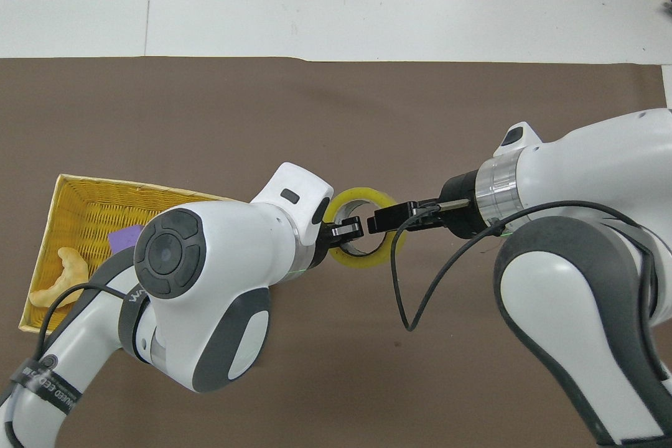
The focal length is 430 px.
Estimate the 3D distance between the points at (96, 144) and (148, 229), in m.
0.666
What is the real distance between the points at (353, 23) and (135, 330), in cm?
81.7
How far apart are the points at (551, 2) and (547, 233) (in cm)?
90.8
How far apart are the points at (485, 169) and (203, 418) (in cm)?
70.2
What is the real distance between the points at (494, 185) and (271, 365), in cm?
59.7
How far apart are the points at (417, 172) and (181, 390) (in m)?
0.645
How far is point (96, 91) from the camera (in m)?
0.922
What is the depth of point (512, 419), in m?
0.828
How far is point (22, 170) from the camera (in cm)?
88.9
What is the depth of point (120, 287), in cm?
40.1
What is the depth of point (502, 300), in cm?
32.5
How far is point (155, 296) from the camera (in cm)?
33.7
